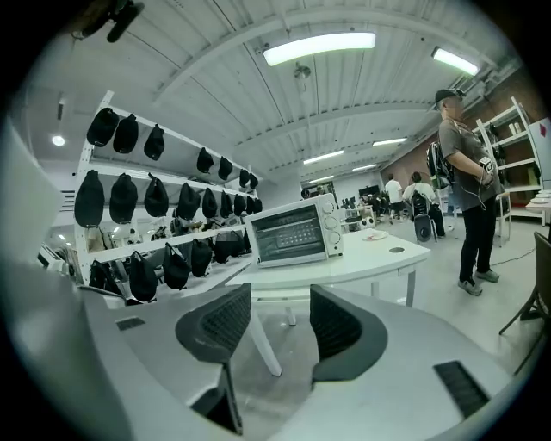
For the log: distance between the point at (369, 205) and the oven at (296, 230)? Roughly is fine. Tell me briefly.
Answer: approx 4.8 meters
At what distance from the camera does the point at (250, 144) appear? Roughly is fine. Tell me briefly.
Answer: 2.6 meters or so.
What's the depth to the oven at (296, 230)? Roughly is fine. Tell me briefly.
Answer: 0.6 meters.
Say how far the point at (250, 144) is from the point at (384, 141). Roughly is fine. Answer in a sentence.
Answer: My estimate is 3.7 meters.
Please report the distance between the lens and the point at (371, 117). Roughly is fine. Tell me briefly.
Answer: Looks like 2.2 meters.
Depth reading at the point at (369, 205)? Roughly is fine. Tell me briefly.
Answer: About 4.1 meters from the camera.
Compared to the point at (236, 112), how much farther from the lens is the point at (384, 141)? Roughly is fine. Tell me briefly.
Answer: Just about 1.0 meters.
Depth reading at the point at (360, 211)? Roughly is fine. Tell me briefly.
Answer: Estimated at 4.2 meters.
